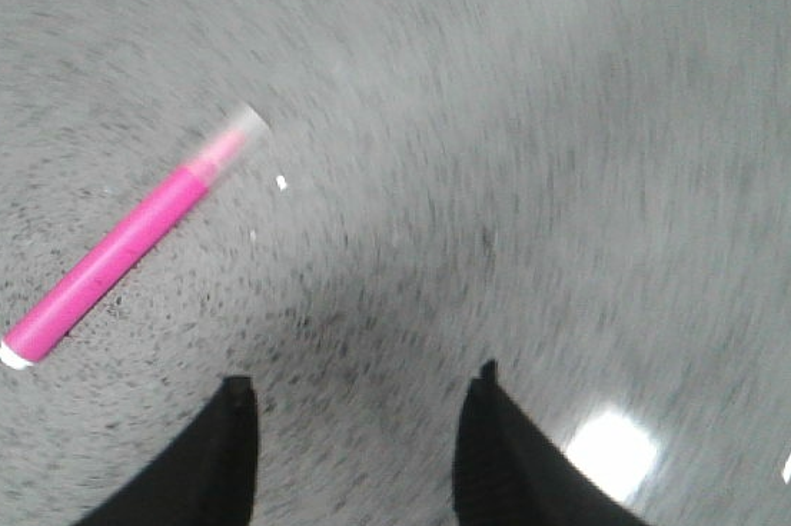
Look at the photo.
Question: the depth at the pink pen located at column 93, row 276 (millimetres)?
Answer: 256 mm

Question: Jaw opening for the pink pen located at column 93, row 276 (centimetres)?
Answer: 1.3 cm

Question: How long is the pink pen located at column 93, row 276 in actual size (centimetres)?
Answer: 13.4 cm

